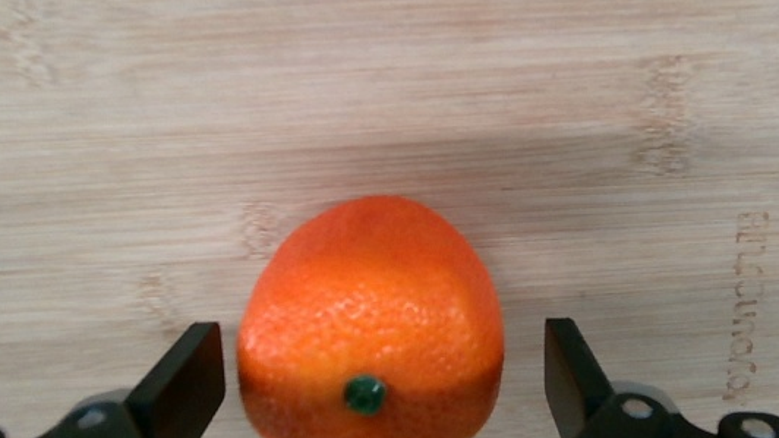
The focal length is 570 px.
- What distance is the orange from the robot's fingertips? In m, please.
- 0.048 m
